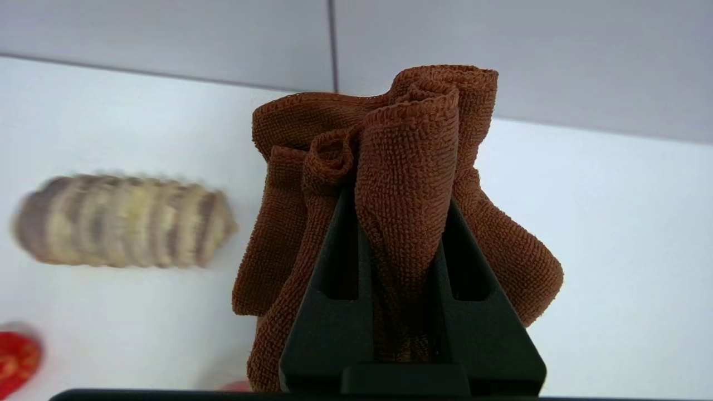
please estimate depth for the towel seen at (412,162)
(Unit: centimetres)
~7.9 cm
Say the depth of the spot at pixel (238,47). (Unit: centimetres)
~28.6 cm
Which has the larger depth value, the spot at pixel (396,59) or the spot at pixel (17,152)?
the spot at pixel (17,152)
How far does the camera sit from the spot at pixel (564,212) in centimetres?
~32.2 cm
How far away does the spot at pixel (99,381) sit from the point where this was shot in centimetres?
~27.4 cm
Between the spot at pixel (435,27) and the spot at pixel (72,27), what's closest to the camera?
the spot at pixel (435,27)
